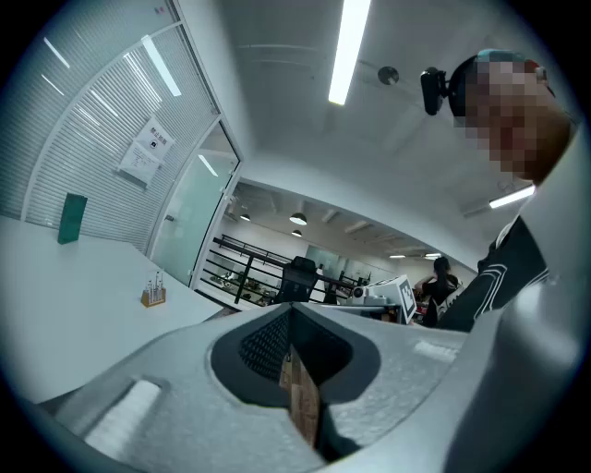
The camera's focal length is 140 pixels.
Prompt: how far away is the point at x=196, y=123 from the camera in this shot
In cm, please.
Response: 101.2cm.

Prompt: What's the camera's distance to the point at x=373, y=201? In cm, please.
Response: 235.8cm.

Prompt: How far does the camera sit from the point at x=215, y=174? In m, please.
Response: 2.081m.

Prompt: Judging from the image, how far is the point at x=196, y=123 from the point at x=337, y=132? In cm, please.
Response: 237.4cm.

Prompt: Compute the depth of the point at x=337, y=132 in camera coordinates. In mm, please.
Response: 2271mm.

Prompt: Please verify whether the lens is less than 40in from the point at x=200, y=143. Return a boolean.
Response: False

